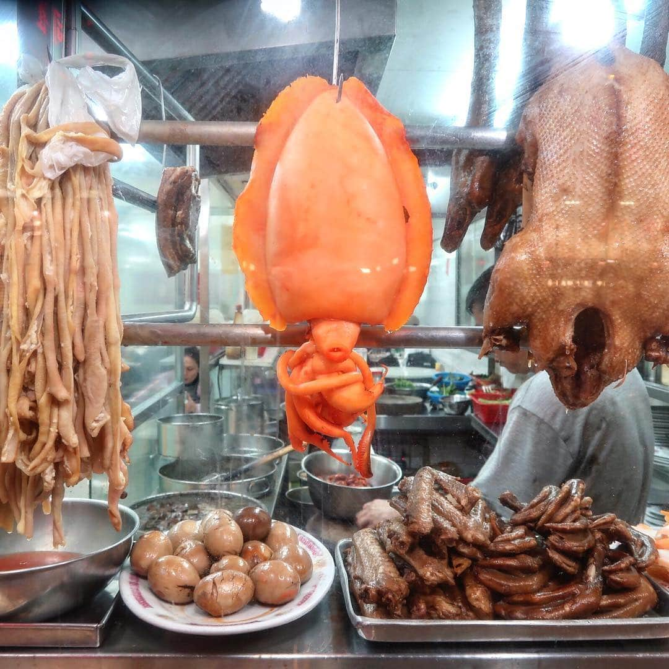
Depth estimate for the stainless steel pot at column 186, row 507, please. Use a full sentence.
=> The camera sees the stainless steel pot at column 186, row 507 at a depth of 101.2 cm.
Identify the one closer to the camera: the hanging orange squid at column 332, row 248 or the pile of braised egg at column 223, row 561. Use a full sentence.
=> When the hanging orange squid at column 332, row 248 and the pile of braised egg at column 223, row 561 are compared by distance to the camera, the closer is the hanging orange squid.
Depth of the metal hanging rod at column 247, row 134 from the viewer? Use a full sentence.
=> The z-distance from the camera to the metal hanging rod at column 247, row 134 is 77.6 cm.
Tell me how far into the scene the white plastic bag at column 77, row 109 sits, measured from the camera. Use a full sentence.
=> Along the camera's viewing axis, the white plastic bag at column 77, row 109 is 76.1 cm out.
Give me the depth of the white plate with red rim at column 236, row 619. Use a full sentence.
=> The depth of the white plate with red rim at column 236, row 619 is 74.7 cm.
